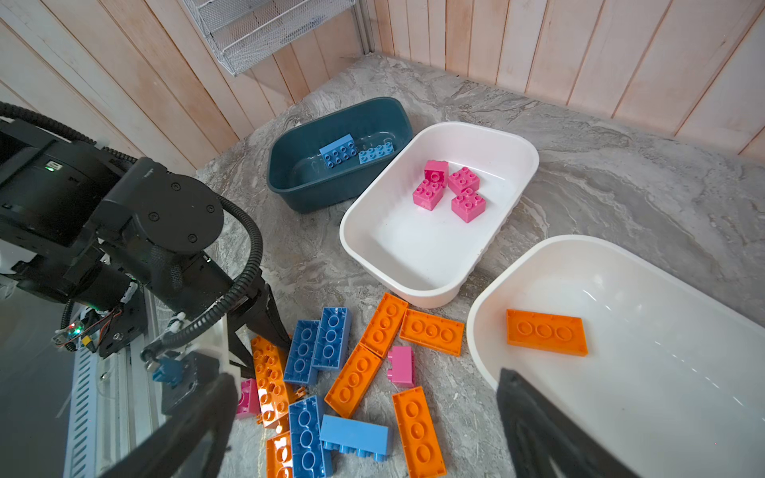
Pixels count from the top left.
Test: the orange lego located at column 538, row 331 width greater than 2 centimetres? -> Yes
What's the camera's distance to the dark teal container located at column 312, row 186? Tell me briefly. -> 40.3 centimetres, roughly.
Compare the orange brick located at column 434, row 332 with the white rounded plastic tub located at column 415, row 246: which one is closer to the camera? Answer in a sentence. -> The orange brick is nearer.
